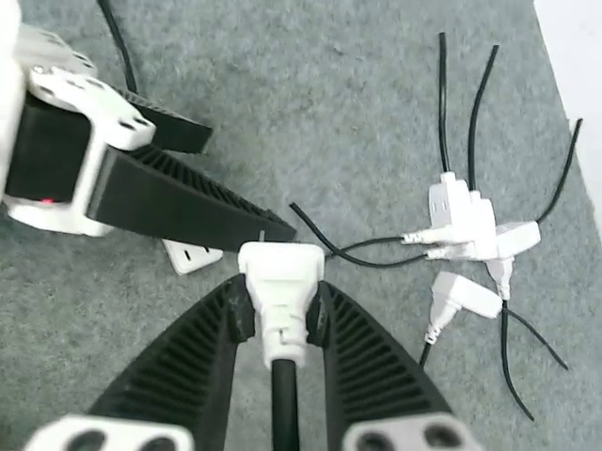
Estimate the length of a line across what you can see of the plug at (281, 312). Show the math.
Physical size ≈ 3.4 cm
Endpoints: (281, 242), (281, 359)
Apparent size = 359 - 242 = 117 px
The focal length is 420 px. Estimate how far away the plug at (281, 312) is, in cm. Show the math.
Distance from the camera = focal length * physical size / apparent size = 420 * 3.4 / 117 = 12.2 cm
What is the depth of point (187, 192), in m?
0.12
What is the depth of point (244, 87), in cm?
29.5
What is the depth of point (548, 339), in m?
0.40
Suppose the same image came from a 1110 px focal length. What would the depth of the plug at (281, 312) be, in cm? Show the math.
Distance from the camera = focal length * physical size / apparent size = 1110 * 3.4 / 117 = 32.3 cm
